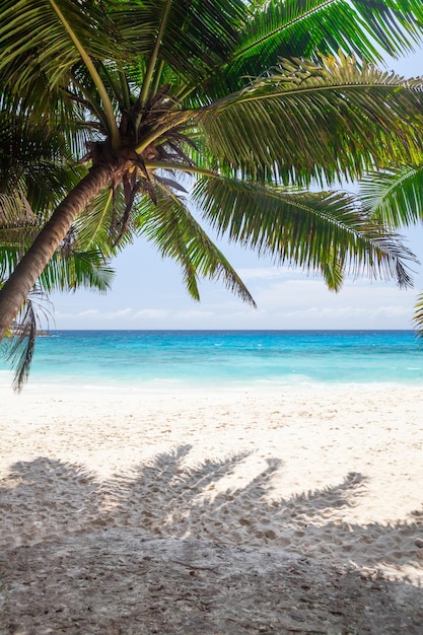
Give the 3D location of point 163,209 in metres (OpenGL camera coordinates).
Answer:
(-0.63, 1.44, -6.90)

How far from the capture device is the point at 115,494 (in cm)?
533

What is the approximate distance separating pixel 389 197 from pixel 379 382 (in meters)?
16.9

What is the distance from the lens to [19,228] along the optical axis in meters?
5.62

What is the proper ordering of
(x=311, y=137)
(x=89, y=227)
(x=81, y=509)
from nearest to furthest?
1. (x=311, y=137)
2. (x=81, y=509)
3. (x=89, y=227)

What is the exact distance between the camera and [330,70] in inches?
141

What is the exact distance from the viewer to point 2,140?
491 cm

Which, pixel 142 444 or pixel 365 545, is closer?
pixel 365 545

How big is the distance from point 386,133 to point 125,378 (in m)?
21.2

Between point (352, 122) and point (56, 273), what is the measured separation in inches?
200

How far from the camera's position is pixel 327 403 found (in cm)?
1217

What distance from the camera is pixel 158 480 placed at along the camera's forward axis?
19.3ft

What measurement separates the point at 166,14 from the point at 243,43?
99cm

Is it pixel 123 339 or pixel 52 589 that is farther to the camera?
pixel 123 339

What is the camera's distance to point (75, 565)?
3.51 metres

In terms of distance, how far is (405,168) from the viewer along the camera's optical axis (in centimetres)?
630

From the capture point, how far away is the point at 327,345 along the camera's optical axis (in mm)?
48062

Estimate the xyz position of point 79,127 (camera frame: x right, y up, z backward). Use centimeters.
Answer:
(-140, 202, -552)

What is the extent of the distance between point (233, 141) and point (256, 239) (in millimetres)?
1392

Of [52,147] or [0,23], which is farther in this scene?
[52,147]

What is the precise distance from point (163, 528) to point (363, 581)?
6.12 feet

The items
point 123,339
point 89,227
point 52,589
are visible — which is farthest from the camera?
point 123,339

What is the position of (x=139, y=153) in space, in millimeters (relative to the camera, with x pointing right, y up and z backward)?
(-607, 1381, -4379)
